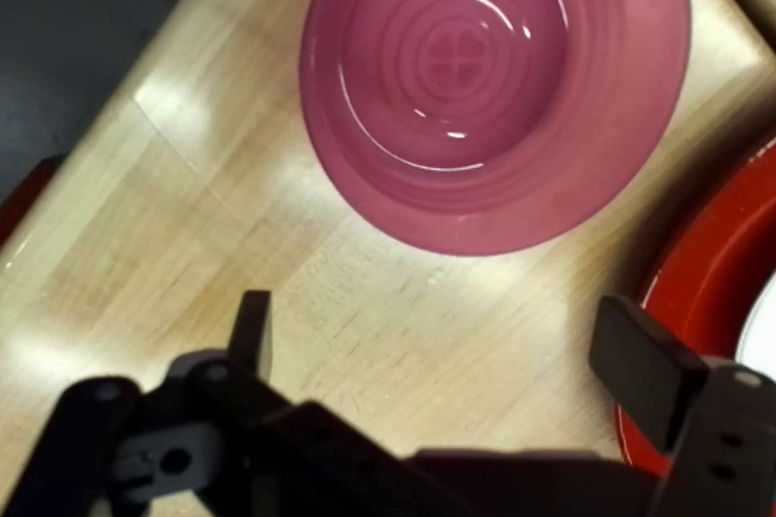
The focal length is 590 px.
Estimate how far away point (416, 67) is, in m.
0.217
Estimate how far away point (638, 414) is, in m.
0.139
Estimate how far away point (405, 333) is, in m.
0.265
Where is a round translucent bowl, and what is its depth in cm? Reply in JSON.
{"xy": [483, 90], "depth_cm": 22.3}
